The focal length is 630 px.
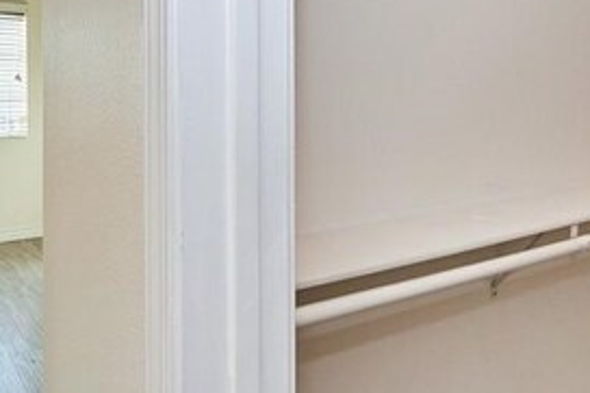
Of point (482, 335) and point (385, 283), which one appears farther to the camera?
point (482, 335)

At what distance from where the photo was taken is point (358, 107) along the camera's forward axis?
4.58 feet

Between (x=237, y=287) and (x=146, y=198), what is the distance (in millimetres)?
156

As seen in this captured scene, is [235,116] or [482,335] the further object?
[482,335]

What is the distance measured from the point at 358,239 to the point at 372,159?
0.73 ft

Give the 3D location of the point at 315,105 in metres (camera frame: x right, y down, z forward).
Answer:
(0.05, -0.19, 1.34)

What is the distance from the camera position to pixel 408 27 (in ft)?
4.70

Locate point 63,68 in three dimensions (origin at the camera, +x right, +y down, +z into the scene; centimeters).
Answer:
(-40, -24, 124)

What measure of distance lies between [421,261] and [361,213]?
26 centimetres

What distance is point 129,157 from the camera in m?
0.85

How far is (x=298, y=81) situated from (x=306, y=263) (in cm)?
40

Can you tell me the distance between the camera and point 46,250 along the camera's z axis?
4.84 ft

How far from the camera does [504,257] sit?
1.38m

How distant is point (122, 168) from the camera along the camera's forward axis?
0.89m

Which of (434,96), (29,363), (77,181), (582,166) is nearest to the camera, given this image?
(77,181)

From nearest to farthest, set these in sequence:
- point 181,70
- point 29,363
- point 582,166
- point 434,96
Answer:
point 181,70 < point 434,96 < point 582,166 < point 29,363

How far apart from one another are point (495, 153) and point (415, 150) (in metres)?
0.27

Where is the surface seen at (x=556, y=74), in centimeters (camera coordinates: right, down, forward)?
(76, -35, 169)

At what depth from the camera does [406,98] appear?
4.78 feet

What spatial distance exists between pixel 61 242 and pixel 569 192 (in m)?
1.28

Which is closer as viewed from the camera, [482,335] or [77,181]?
[77,181]

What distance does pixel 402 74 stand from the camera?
1.44m

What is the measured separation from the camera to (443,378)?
1.60 meters
